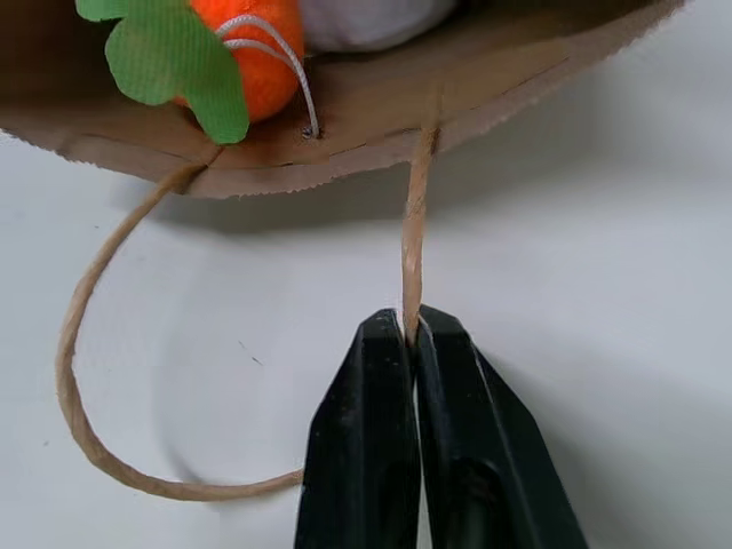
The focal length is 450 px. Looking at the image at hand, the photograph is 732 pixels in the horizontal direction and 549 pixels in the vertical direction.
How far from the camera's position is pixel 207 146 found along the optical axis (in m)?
0.144

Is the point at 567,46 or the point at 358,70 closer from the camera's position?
the point at 567,46

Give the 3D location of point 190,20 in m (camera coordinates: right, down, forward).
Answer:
(-0.038, -0.058, 0.102)

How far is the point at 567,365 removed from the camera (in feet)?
0.381

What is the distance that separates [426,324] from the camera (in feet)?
0.274

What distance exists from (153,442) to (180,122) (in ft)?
0.323

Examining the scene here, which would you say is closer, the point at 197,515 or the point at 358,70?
the point at 197,515

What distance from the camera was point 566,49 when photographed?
0.104m

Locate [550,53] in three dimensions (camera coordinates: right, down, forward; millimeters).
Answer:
(46, -53, 107)

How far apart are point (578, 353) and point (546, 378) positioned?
1.1 cm

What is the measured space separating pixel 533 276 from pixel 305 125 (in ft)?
0.277

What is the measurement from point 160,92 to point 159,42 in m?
0.011

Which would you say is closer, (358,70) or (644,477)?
(644,477)

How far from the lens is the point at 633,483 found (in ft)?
0.325

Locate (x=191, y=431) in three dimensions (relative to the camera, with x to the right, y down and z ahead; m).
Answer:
(-0.047, 0.044, 0.125)

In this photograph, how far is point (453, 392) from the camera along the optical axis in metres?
0.068

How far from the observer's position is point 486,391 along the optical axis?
0.068 meters

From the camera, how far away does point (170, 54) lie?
0.336 ft

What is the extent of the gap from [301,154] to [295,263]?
3.5cm

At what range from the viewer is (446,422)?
0.208 ft

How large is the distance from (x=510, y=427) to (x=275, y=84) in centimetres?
11.6
